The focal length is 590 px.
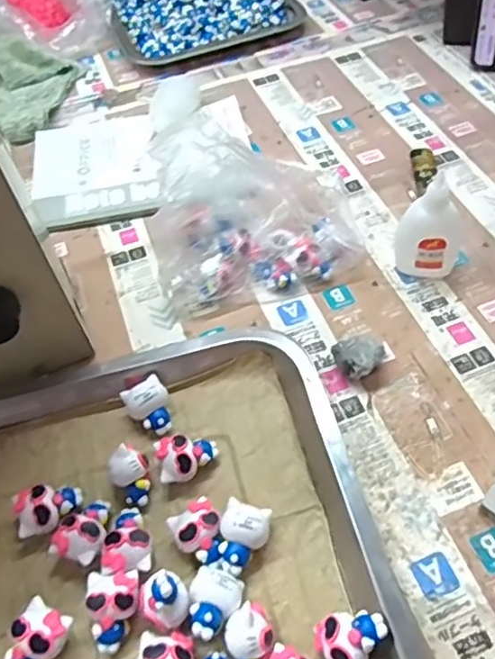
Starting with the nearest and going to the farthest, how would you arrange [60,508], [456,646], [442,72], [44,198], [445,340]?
[456,646]
[60,508]
[445,340]
[44,198]
[442,72]

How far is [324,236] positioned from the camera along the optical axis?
17.12 inches

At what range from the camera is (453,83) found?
1.887 ft

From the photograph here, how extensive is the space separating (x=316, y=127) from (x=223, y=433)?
326 mm

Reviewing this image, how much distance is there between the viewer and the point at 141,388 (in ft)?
1.219

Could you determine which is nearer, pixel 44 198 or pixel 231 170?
pixel 231 170

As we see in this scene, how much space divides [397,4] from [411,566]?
0.629 m

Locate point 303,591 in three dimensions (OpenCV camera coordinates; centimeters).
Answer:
(2.9, 13.4, 31.2)

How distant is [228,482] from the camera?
13.83 inches

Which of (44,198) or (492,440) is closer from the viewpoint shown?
(492,440)

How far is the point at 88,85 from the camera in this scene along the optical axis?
62.2cm

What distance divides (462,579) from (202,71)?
53.3cm

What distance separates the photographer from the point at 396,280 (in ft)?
1.432

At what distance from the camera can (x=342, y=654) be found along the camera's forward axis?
278 mm

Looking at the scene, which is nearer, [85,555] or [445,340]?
[85,555]

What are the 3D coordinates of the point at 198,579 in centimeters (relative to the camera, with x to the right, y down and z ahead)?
(-2.4, 12.5, 30.8)

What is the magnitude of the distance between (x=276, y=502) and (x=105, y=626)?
105 mm

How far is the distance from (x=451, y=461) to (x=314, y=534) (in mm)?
93

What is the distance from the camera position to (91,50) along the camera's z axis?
65.3 centimetres

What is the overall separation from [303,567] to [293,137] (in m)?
0.383

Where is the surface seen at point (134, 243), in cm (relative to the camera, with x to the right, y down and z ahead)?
(-9.1, -7.0, 47.9)

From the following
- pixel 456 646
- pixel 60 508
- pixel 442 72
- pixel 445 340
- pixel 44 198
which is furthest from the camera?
pixel 442 72

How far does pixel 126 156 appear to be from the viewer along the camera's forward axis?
0.535m
